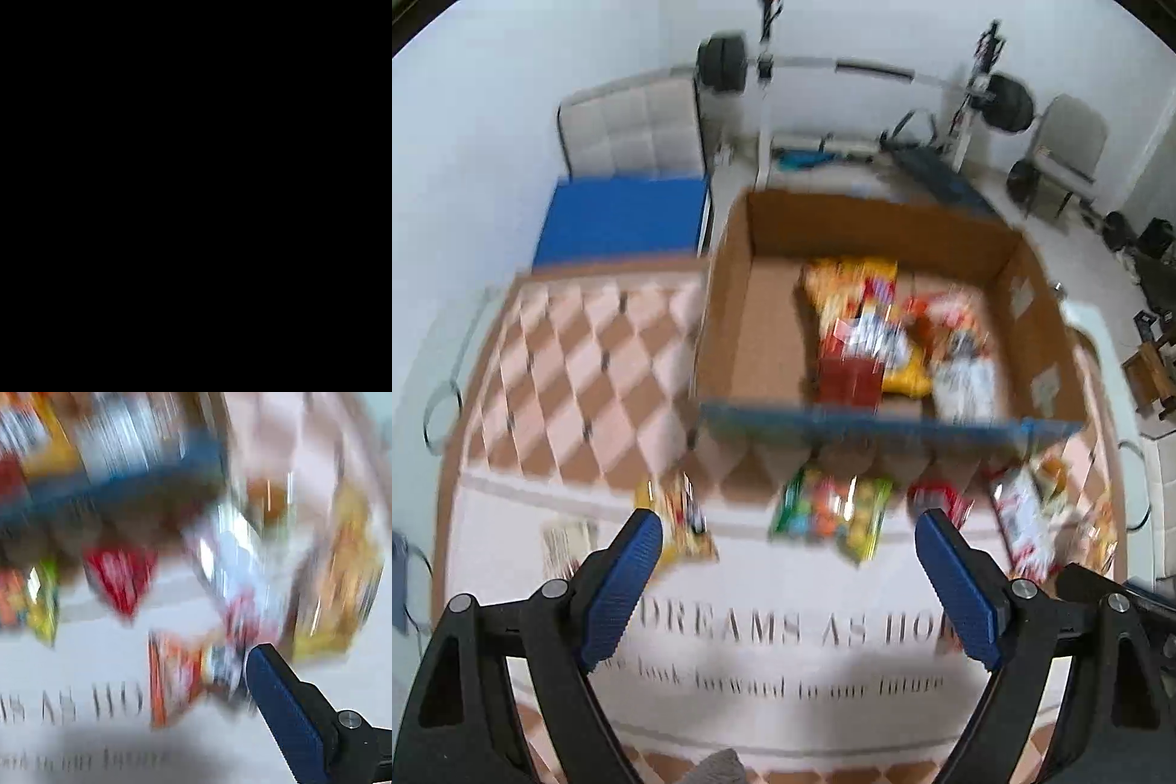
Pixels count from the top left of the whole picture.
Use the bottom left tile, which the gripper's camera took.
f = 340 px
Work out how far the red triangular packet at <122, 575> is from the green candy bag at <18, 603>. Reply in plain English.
I'd say 9.9 centimetres.

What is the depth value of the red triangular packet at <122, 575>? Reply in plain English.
28.1 centimetres or so.

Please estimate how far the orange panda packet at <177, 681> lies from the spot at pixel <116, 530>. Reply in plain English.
roughly 14.4 centimetres

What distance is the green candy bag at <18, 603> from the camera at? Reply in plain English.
Around 27.8 centimetres.

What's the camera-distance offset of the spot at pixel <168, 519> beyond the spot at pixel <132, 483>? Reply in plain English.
7.9 centimetres behind.

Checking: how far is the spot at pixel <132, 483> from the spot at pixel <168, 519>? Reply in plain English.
That's roughly 8.2 centimetres.

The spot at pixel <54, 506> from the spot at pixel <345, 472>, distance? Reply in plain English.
Somewhere around 26.5 centimetres.

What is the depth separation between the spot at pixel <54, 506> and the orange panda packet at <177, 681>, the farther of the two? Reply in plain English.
My estimate is 4.1 centimetres.

